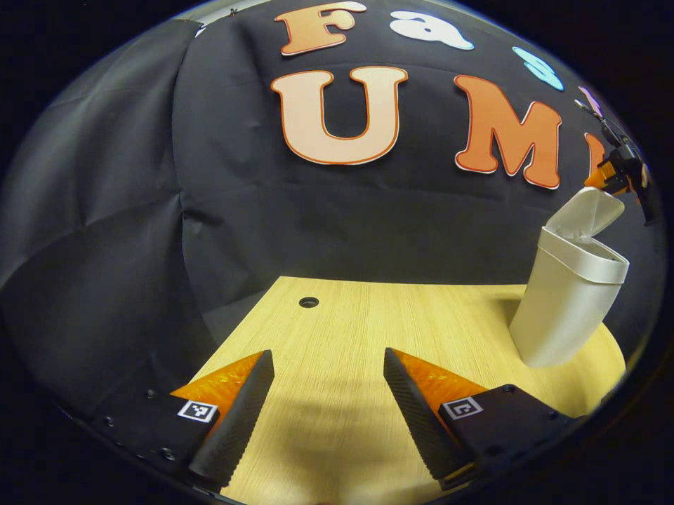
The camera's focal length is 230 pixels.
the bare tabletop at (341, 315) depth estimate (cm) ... 54.4
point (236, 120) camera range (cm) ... 47.1
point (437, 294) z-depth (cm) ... 61.5
